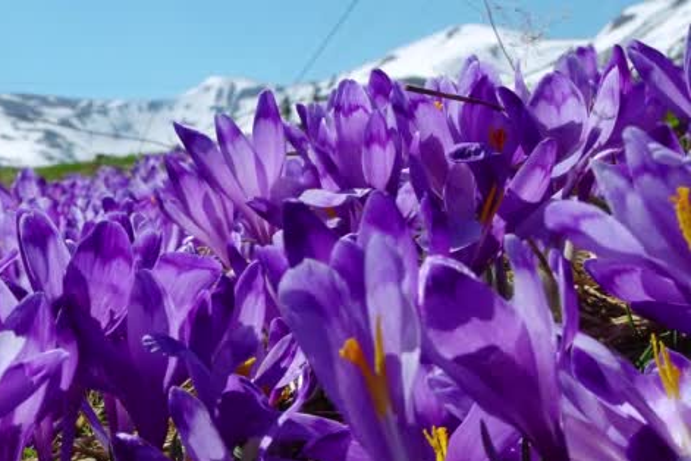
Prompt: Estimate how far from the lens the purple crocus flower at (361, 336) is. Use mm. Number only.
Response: 274

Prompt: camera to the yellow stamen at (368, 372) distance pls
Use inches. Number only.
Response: 10.7

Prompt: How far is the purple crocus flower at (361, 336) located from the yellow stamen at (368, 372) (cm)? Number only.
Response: 0.7

